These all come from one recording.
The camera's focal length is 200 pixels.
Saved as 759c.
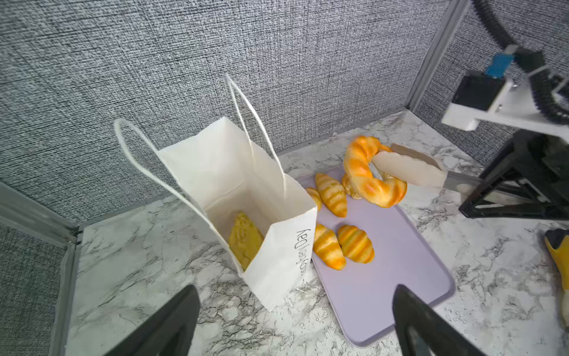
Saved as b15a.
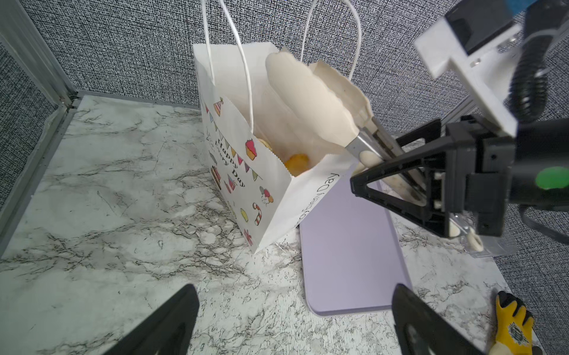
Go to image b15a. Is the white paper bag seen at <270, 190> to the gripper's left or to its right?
left
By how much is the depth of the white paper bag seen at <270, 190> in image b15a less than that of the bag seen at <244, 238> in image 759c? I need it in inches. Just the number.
7.9
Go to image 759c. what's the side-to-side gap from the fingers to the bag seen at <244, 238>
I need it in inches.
3.9 left
